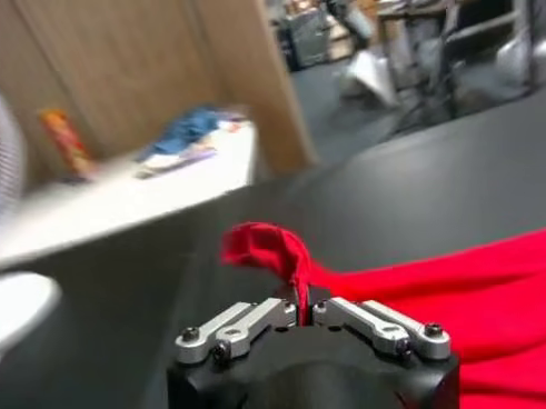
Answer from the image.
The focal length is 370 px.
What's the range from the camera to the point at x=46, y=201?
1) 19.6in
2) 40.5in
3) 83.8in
2
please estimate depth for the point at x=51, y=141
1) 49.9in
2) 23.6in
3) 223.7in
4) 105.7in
1
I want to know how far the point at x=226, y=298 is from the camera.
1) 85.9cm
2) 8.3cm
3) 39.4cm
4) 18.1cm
3
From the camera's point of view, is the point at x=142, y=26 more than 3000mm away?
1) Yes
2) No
2
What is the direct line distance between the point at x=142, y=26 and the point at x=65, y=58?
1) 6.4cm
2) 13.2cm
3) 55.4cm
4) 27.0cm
4
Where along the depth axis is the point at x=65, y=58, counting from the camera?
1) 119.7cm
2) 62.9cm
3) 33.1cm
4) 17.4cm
1
